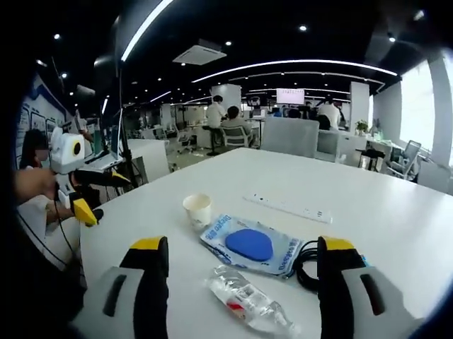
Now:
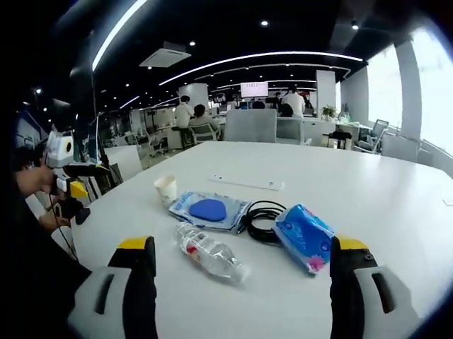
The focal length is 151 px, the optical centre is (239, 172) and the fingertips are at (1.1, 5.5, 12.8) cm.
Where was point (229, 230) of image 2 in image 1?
[276, 275]
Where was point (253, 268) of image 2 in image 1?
[304, 324]
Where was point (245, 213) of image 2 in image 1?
[297, 256]
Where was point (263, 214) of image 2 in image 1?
[314, 256]
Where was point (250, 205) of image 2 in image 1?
[302, 246]
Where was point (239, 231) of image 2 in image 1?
[287, 276]
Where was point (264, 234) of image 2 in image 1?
[317, 283]
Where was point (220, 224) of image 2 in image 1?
[265, 267]
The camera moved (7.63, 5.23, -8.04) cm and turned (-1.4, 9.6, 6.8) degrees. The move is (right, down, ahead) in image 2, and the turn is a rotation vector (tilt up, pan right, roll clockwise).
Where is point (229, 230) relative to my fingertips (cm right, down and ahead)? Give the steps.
In image 1: (276, 275)
Lens distortion: too large to triangulate
Depth by eye ≈ 33.0 cm
Right of the camera ≈ -2.4 cm
Down from the camera ≈ 13.4 cm
From the fingertips = (right, down, depth) - fingertips = (-2.4, 13.4, 33.0) - (1.1, 5.5, 12.8) = (-3.5, 7.9, 20.2) cm
Between the fingers? no
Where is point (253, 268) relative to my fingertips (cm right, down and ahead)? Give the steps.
In image 1: (304, 324)
Lens distortion: too large to triangulate
Depth by eye ≈ 24.2 cm
Right of the camera ≈ 2.6 cm
Down from the camera ≈ 18.0 cm
From the fingertips = (right, down, depth) - fingertips = (2.6, 18.0, 24.2) - (1.1, 5.5, 12.8) = (1.5, 12.5, 11.4) cm
Between the fingers? no
